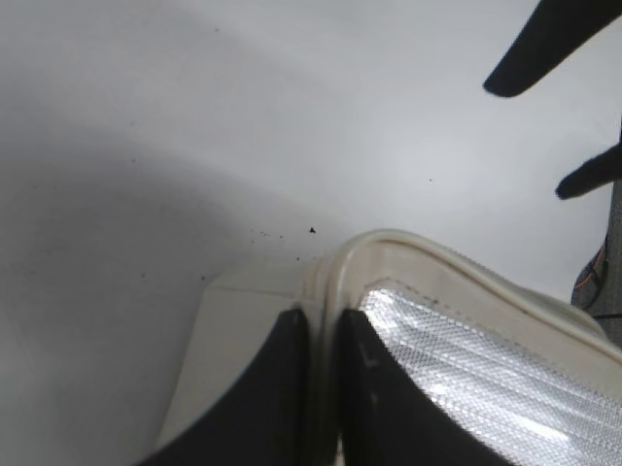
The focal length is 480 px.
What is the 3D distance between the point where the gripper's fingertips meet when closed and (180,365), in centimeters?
14.2

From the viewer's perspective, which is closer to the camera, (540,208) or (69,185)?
(69,185)

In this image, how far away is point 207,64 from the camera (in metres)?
0.274

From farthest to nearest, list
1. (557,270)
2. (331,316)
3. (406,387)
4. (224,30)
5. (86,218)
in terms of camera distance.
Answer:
1. (557,270)
2. (224,30)
3. (86,218)
4. (331,316)
5. (406,387)

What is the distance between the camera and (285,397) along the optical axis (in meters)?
0.080

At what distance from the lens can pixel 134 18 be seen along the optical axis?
264 millimetres

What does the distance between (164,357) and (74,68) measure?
15.5 centimetres

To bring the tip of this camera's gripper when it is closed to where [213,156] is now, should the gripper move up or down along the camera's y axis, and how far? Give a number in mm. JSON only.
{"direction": "up", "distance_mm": 69}

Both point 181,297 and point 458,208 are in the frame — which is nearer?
point 181,297

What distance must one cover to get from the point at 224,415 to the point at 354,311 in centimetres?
5.1

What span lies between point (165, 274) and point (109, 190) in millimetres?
51

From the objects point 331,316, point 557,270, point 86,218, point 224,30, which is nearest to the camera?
point 331,316

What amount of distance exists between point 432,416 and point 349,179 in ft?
0.737

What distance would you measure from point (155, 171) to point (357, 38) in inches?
6.19

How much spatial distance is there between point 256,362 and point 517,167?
30.2 centimetres

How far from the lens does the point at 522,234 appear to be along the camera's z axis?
13.03 inches

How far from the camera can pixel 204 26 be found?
0.911 feet

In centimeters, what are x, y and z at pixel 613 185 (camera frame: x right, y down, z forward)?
(23.3, -2.4, 37.2)

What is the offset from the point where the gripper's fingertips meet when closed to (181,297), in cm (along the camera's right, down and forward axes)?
(-6.9, 0.6, 12.5)

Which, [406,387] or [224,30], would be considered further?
[224,30]

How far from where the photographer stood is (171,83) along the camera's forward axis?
26.5cm

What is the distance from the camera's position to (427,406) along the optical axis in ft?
0.253

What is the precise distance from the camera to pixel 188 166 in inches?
10.20

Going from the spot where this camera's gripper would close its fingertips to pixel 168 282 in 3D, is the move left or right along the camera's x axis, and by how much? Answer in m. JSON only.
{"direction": "left", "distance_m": 0.075}

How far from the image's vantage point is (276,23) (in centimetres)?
29.4

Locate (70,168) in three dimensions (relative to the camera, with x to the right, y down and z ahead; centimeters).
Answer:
(-11.9, -2.4, 23.9)

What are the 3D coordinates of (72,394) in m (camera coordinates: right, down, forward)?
(-0.109, 0.081, 0.220)
